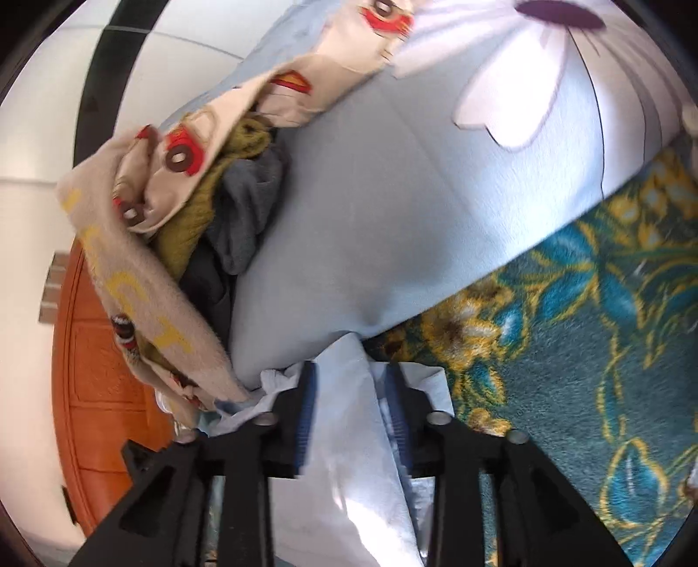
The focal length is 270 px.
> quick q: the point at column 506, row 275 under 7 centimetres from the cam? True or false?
False
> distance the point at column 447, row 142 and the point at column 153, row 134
About 24.6 centimetres
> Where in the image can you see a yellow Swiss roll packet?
Not found
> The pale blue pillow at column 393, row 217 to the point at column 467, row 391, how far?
About 9.7 centimetres
